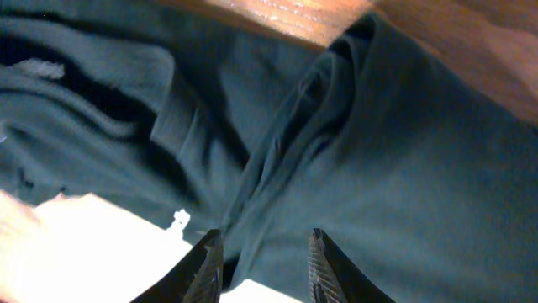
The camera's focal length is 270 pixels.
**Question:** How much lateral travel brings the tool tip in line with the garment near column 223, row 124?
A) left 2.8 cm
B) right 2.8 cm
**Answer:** A) left 2.8 cm

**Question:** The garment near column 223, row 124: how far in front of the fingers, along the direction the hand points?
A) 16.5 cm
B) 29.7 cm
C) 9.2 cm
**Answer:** C) 9.2 cm

